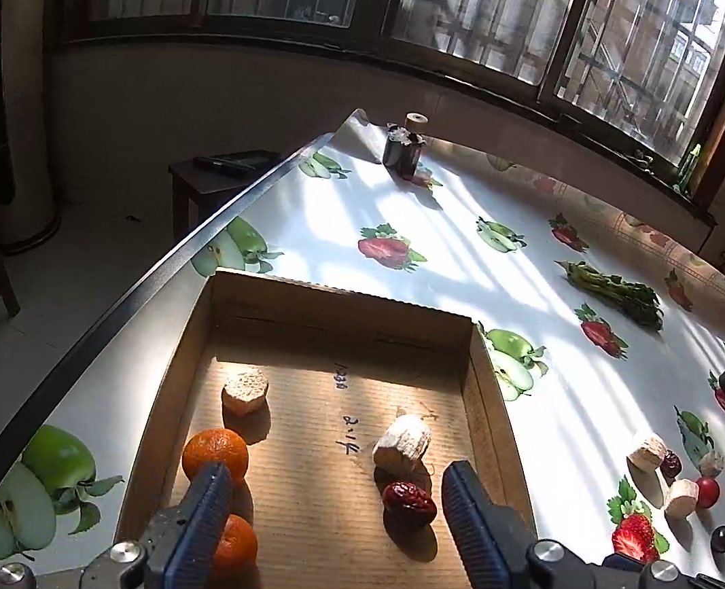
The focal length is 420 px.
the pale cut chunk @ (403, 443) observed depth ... 23cm.
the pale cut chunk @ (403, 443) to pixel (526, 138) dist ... 124cm.
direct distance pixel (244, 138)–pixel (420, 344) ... 131cm.
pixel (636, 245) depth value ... 65cm.
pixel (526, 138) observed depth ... 119cm.
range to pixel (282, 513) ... 20cm.
